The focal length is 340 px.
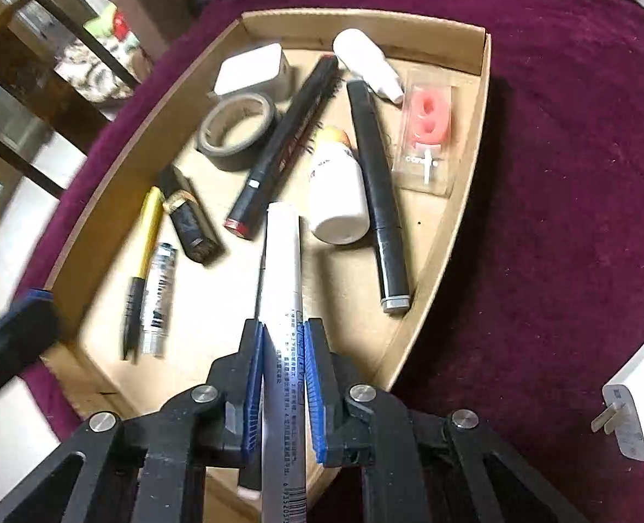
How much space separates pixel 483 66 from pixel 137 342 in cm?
26.9

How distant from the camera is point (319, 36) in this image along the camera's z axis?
0.213 meters

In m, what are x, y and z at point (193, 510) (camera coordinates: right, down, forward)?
(-0.022, 0.048, 0.047)

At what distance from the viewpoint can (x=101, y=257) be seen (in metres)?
0.198

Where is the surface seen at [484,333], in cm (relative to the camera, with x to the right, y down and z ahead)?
(7.4, 3.3, 13.7)

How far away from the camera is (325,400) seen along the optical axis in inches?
3.08

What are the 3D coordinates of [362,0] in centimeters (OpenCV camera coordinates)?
(4.7, -24.4, 24.7)

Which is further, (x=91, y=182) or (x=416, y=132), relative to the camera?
(x=91, y=182)

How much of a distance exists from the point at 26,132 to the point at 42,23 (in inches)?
39.15

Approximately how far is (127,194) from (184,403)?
0.183 meters

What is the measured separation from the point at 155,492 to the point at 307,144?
0.187 metres

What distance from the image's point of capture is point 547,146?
15.7 centimetres

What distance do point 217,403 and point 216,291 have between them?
105 millimetres

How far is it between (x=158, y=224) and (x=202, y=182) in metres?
0.041

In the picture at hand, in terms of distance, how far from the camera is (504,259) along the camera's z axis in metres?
0.145

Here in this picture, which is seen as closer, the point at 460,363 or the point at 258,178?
the point at 460,363

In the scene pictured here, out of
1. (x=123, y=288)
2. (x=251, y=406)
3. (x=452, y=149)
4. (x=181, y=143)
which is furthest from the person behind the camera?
(x=181, y=143)

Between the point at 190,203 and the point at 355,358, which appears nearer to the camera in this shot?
the point at 355,358

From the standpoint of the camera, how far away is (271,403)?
10.1 cm

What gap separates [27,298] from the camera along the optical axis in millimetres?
121

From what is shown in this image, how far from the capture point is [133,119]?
26.0cm

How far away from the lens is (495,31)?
0.196 metres

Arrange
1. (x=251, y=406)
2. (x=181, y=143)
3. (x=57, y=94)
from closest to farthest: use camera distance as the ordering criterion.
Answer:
(x=251, y=406) → (x=181, y=143) → (x=57, y=94)
